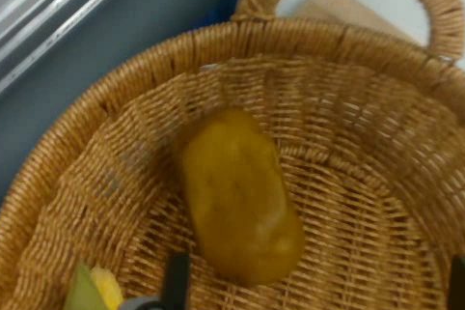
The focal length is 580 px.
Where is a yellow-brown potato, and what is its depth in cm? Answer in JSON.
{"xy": [246, 223], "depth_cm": 26.6}
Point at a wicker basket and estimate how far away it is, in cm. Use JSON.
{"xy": [405, 155], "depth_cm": 30.0}
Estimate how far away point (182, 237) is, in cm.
30.7
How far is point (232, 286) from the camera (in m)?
0.299
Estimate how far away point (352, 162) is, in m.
0.313
